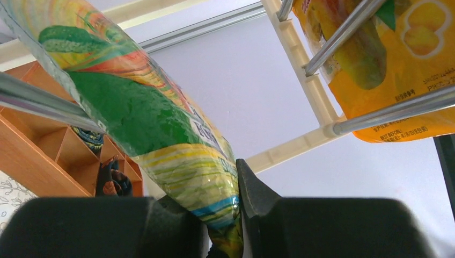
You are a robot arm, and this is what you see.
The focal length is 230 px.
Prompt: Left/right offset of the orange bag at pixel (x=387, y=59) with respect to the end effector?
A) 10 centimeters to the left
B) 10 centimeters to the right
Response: B) 10 centimeters to the right

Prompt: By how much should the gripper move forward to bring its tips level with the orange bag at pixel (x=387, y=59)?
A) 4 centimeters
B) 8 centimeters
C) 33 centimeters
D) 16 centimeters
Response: A) 4 centimeters

